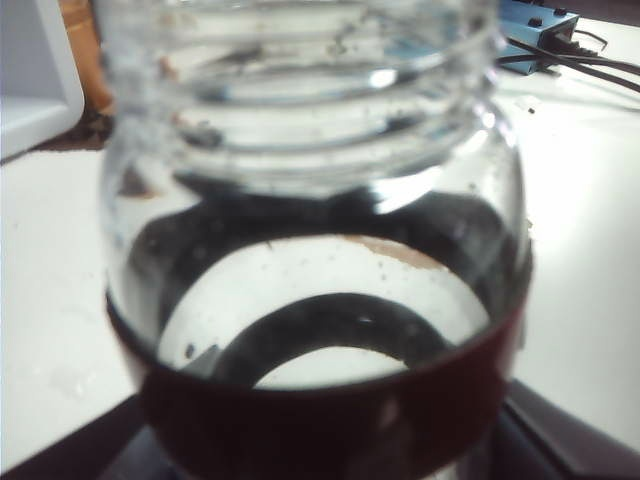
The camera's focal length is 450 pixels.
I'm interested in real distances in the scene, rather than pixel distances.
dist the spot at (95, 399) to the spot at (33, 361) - 3.3cm.
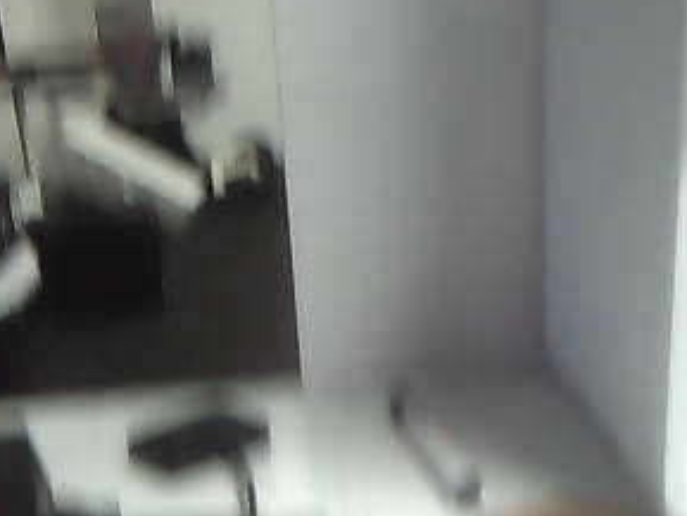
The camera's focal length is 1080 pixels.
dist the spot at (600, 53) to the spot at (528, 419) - 22.7cm.
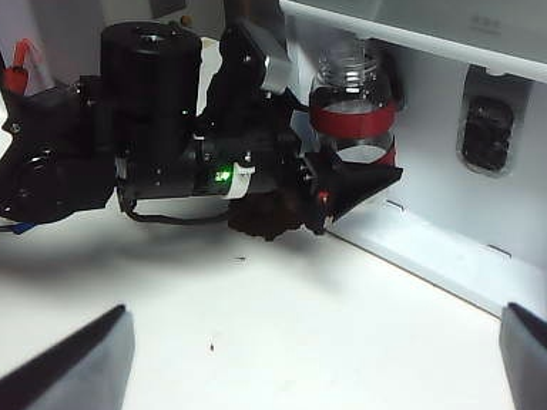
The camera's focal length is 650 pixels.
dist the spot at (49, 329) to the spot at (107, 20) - 155.9cm.
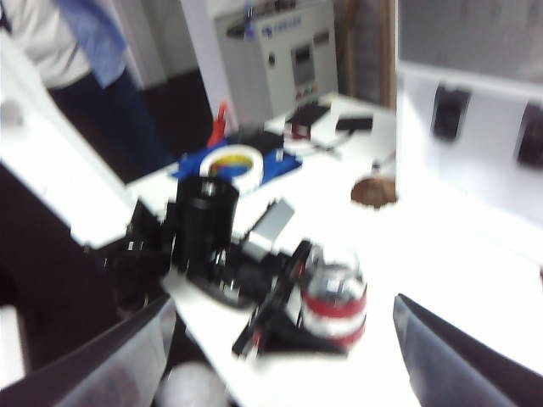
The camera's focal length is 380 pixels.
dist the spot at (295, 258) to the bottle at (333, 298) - 7.6cm.
